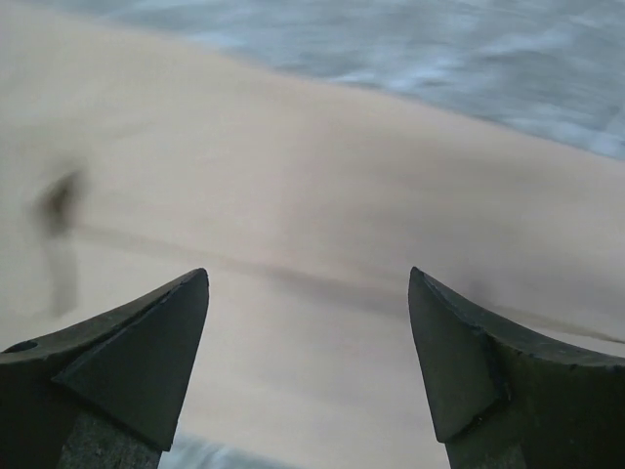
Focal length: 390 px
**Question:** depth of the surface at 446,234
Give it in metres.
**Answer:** approximately 0.218 m

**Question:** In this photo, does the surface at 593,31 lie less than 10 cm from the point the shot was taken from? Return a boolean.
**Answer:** false

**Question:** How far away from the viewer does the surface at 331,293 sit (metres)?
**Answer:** approximately 0.226 m

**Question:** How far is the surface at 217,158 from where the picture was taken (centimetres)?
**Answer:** approximately 21.9 cm

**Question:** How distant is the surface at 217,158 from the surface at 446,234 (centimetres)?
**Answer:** approximately 13.8 cm

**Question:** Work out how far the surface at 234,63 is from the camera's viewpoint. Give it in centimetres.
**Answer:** approximately 21.1 cm

